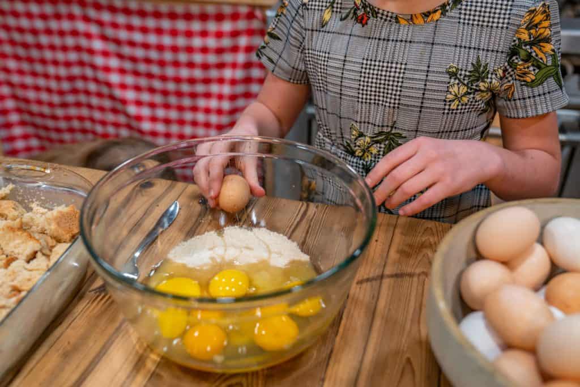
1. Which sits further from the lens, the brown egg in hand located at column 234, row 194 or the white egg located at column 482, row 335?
the brown egg in hand
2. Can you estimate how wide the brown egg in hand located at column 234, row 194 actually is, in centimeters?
4.1 centimeters
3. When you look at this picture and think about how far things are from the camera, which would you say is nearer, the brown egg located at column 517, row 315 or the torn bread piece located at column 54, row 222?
the brown egg
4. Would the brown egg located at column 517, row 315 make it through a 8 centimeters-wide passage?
yes
